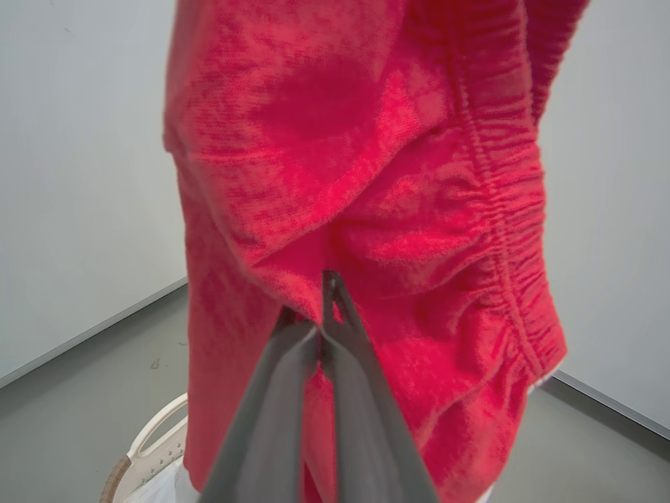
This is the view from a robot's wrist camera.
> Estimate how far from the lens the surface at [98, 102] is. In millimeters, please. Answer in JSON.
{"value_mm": 405}
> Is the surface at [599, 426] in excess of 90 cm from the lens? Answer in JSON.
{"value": false}
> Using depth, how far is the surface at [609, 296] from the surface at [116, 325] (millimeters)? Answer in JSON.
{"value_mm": 855}
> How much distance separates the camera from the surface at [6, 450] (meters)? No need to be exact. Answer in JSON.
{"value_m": 0.44}
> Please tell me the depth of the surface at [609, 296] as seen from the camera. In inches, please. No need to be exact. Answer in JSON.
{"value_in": 21}
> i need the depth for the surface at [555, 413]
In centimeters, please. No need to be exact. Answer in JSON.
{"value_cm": 64}
